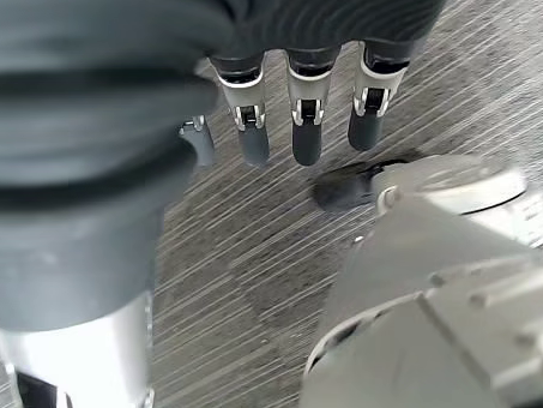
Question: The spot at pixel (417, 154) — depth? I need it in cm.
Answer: 60.5

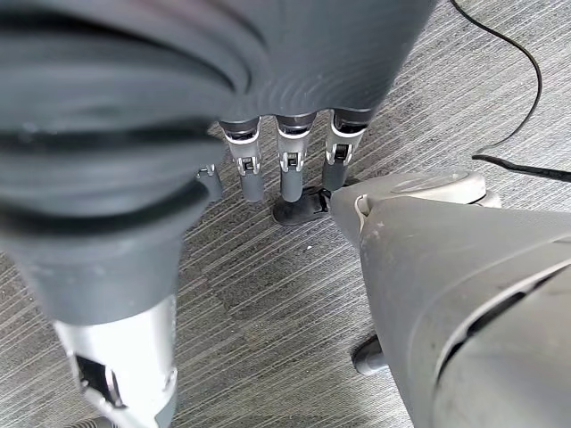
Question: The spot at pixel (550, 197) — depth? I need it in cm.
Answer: 55.7

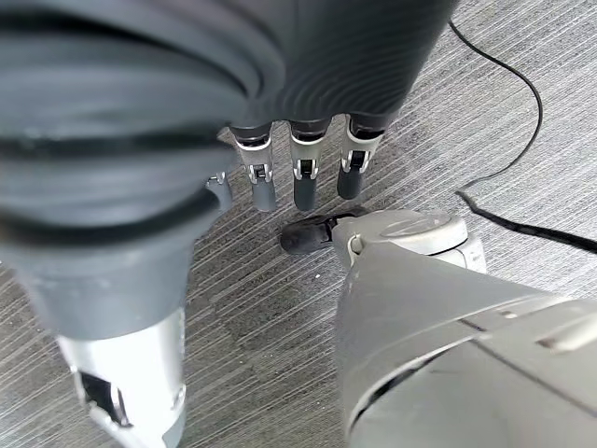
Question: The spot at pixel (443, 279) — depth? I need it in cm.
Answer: 16.4

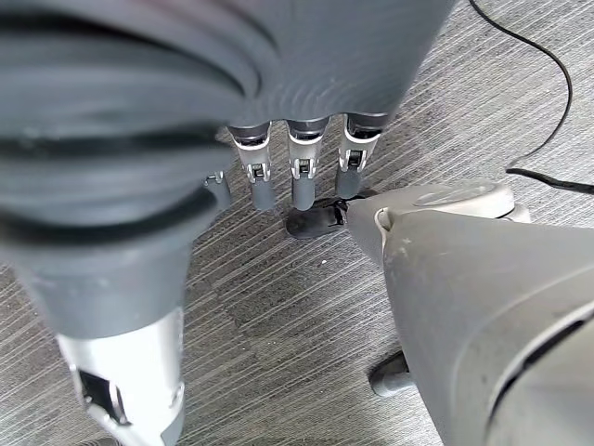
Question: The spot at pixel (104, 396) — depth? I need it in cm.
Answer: 7.0

